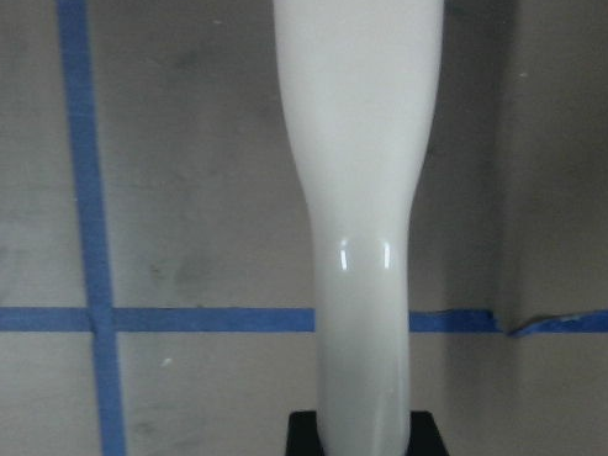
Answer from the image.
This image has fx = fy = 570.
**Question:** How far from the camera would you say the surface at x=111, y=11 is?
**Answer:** 195 mm

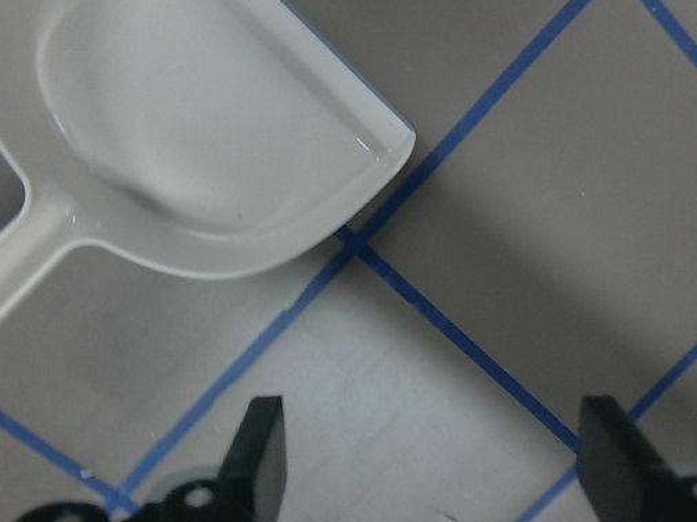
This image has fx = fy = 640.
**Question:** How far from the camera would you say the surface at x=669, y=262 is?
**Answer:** 434 mm

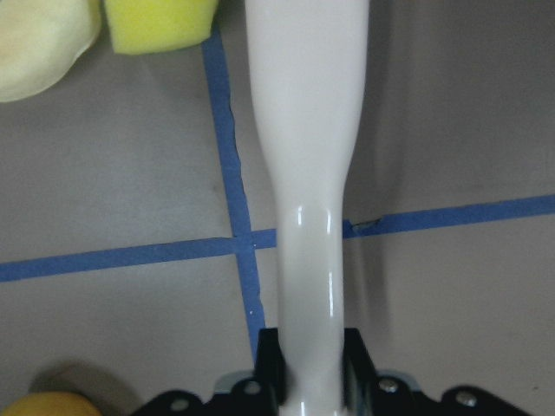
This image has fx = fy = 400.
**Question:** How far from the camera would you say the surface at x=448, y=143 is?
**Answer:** 189 mm

